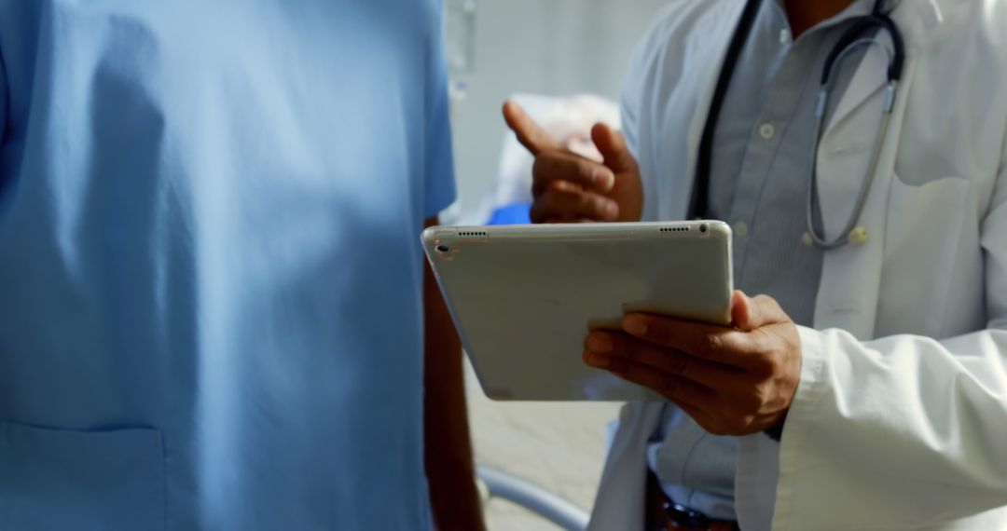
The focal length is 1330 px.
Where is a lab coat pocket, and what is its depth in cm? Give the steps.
Position in the image: (922, 253)
Edges: (904, 332), (939, 179)
Span in the image = √((939 − 904)² + (332 − 179)²) = 157 px
Physical span ≈ 10.7 cm
Depth = focal length × physical span / span in the image = 1330 × 10.7 / 157 = 90.6 cm
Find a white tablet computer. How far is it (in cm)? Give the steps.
Position in the image: (571, 297)
Edges: (453, 315), (728, 269)
Span in the image = √((728 − 453)² + (315 − 269)²) = 279 px
Physical span ≈ 15.7 cm
Depth = focal length × physical span / span in the image = 1330 × 15.7 / 279 = 74.8 cm
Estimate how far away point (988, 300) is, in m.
0.897
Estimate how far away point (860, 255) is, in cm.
92.3
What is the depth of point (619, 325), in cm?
78.7
